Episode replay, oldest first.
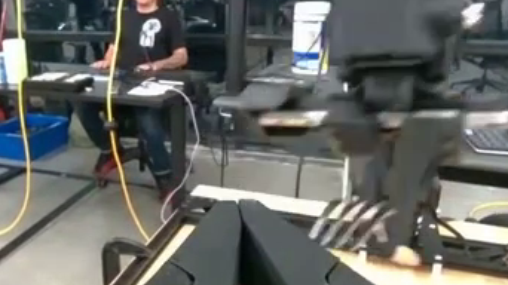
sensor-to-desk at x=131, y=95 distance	2.03 m
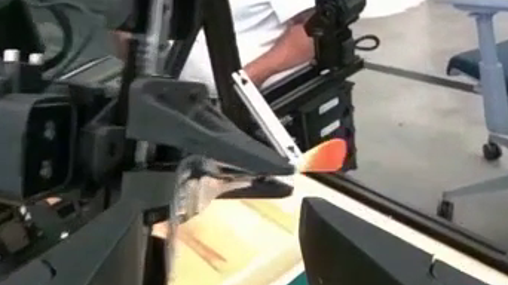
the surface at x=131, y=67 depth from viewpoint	0.23 m
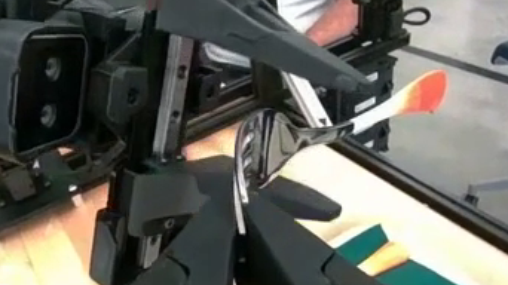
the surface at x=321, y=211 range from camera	0.19 m
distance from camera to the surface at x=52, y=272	0.48 m
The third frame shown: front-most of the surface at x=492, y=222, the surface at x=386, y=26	the surface at x=492, y=222
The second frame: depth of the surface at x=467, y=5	1.22 m
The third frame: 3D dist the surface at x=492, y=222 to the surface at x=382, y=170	0.12 m
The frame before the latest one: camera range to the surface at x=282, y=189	0.22 m
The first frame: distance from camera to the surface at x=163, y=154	2.57 m
